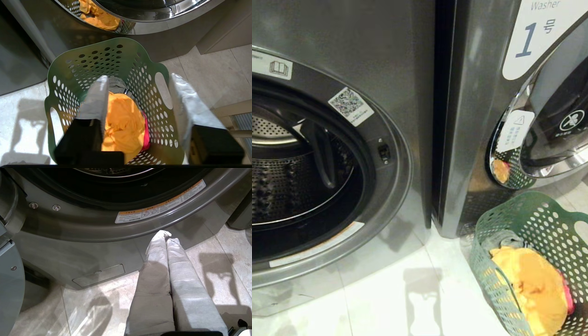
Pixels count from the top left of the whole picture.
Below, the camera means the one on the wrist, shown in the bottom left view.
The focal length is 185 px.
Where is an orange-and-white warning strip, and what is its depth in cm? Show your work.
Pixel: (160, 208)
Edges: (115, 222), (205, 186)
Size in pixels = sqrt((205 - 115)^2 + (222 - 186)^2) = 97 px
Real size ≈ 24.6 cm
Depth = focal length * real size / size in pixels = 185 * 24.6 / 97 = 46.9 cm
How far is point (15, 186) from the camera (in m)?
0.26
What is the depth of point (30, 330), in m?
0.63
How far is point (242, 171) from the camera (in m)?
0.44
